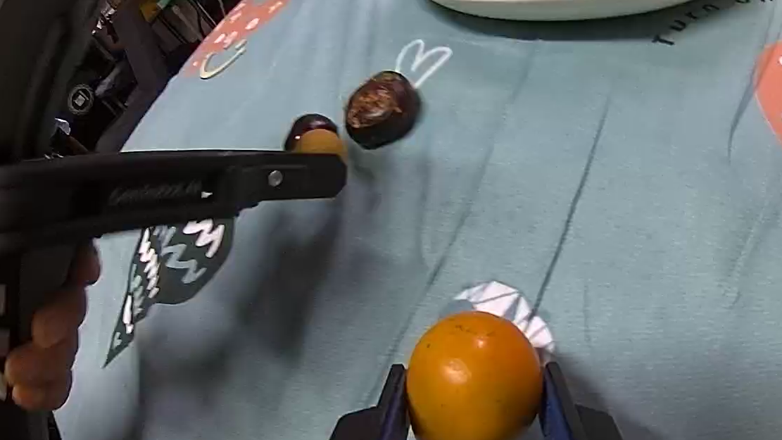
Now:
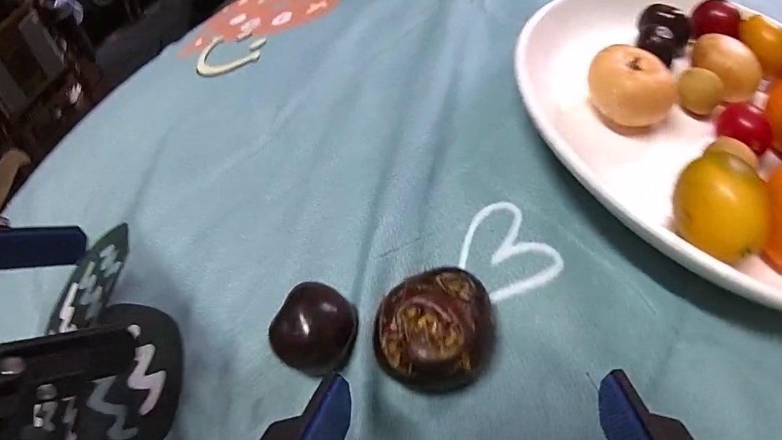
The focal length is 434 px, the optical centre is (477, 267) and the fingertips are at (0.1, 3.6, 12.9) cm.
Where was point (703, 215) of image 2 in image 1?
out of view
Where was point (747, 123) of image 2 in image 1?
out of view
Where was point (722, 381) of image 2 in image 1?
[579, 67]
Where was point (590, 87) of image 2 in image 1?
out of view
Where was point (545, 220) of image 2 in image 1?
[440, 37]
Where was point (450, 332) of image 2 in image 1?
[384, 96]
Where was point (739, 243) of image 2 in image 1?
out of view
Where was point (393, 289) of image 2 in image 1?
[351, 97]
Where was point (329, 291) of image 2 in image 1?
[316, 116]
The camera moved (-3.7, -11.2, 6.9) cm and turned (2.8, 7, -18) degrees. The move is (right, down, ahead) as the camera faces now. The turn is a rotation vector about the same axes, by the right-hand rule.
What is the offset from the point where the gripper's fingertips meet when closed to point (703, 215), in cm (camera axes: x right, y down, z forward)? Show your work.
Same point in image 1: out of view, so can't triangulate
Depth by eye ≈ 13.4 cm
Right of the camera ≈ 7.8 cm
Down from the camera ≈ -1.8 cm
Offset = (right, down, depth) − fingertips = (7.8, -1.8, 13.4) − (0.1, 3.6, 12.9) = (7.7, -5.4, 0.5) cm
Between the fingers? no
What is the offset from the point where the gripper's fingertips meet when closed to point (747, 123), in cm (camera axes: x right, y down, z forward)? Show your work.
Same point in image 1: out of view, so can't triangulate
Depth by eye ≈ 16.3 cm
Right of the camera ≈ 12.4 cm
Down from the camera ≈ -6.6 cm
Offset = (right, down, depth) − fingertips = (12.4, -6.6, 16.3) − (0.1, 3.6, 12.9) = (12.3, -10.2, 3.4) cm
Between the fingers? no
